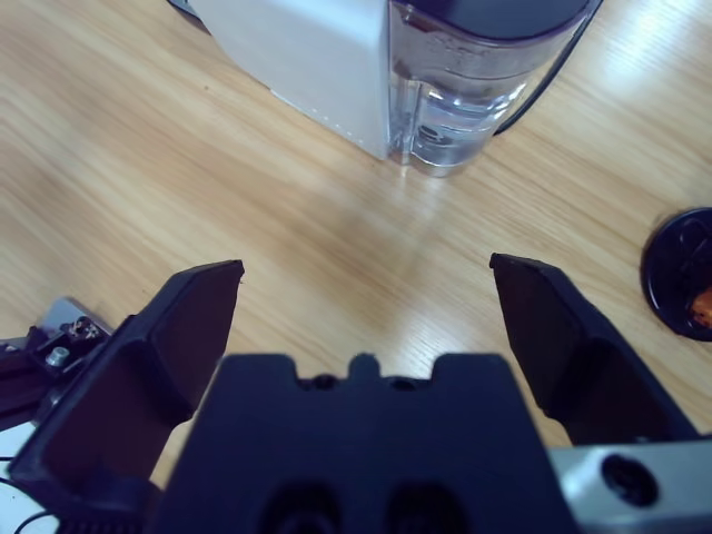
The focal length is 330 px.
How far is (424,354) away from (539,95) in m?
0.24

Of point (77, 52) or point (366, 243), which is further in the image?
point (77, 52)

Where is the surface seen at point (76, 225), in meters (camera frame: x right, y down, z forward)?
(-0.282, -0.055, 0.319)

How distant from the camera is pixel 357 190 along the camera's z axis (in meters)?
0.30

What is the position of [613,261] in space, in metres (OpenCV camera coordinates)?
(0.209, -0.016, 0.276)

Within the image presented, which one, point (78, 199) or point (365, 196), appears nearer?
point (365, 196)

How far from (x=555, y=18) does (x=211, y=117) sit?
0.29 meters

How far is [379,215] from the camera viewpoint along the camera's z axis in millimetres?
294

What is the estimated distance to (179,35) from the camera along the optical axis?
12.37 inches

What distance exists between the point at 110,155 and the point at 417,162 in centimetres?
29.5

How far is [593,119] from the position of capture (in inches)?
11.02

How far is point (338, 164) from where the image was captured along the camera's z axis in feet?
0.98

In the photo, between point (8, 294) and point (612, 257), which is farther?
point (8, 294)

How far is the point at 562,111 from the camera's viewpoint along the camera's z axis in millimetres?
282

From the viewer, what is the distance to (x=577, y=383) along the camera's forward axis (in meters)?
0.08

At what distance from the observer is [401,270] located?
291 mm

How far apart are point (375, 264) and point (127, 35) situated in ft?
1.11

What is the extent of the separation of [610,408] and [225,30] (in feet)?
1.05

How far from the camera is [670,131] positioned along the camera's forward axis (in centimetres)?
27.4

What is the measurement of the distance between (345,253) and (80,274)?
26.0 cm

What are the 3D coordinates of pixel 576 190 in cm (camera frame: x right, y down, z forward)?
(18.0, -7.7, 28.0)
